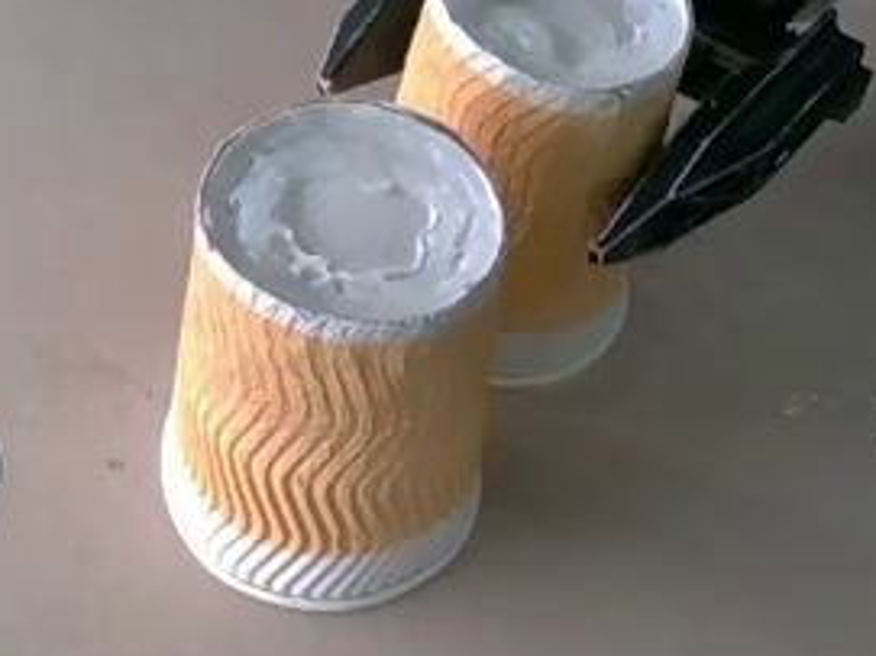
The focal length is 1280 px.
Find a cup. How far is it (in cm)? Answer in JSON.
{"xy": [321, 441], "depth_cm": 22.3}
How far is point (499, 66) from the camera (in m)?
0.239
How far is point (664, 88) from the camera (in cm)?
24.7
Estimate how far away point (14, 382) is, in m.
0.289
